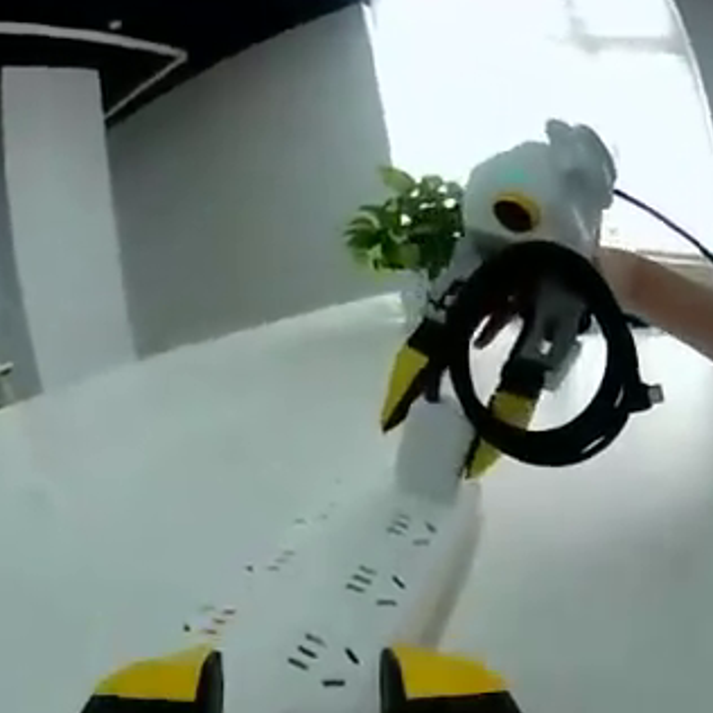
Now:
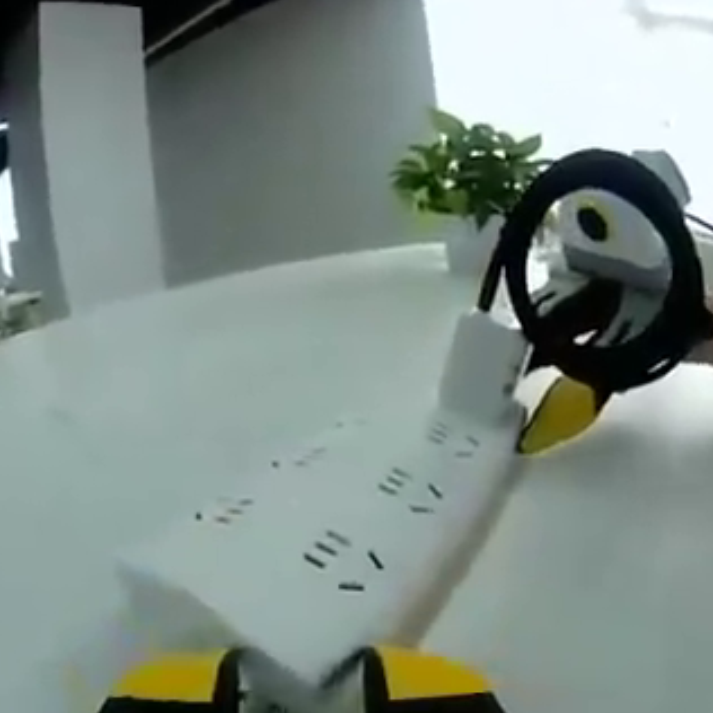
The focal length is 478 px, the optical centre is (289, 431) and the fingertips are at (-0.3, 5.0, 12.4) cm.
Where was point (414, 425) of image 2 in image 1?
[374, 516]
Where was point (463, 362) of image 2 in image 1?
[417, 444]
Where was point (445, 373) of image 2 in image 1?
[401, 456]
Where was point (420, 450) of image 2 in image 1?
[382, 543]
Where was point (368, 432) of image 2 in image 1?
[332, 527]
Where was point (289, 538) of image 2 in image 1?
[273, 642]
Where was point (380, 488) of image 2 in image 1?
[348, 587]
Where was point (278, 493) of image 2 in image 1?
[256, 598]
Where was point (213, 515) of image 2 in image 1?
[200, 627]
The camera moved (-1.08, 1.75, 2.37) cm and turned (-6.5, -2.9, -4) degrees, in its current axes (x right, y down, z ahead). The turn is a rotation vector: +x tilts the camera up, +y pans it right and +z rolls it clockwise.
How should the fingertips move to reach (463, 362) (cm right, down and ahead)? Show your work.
Match in image 1: (417, 444)
Lens distortion: too large to triangulate
Depth by eye: about 23.1 cm
Right of the camera: about 8.9 cm
Down from the camera: about -3.5 cm
Offset = (right, down, depth) - fingertips = (8.9, -3.5, 23.1) - (-0.3, 5.0, 12.4) = (9.2, -8.5, 10.7) cm
Would closing now pinch that exact spot? no
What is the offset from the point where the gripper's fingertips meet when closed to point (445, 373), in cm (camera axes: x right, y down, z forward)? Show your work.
Match in image 1: (401, 456)
Lens distortion: small
Corrected for the turn = (401, 456) rotated by (6.5, 2.9, 4) degrees = (427, 410)
Disparity in y = 410 - 373 = 37 px
Pixels from centre = 410 - 431 = -21 px
Depth = (focal length * move down - pixels from centre * move ahead) / disparity = (478 * 1.75 - (-21) * 2.37) / 37 = (836.5 - (-49.77)) / 37 = 886.27 / 37 = 24.0 cm
Right of the camera: about 8.1 cm
Down from the camera: about -3.0 cm
Offset = (right, down, depth) - fingertips = (8.1, -3.0, 24.0) - (-0.3, 5.0, 12.4) = (8.4, -8.0, 11.6) cm
Would closing now pinch that exact spot? no
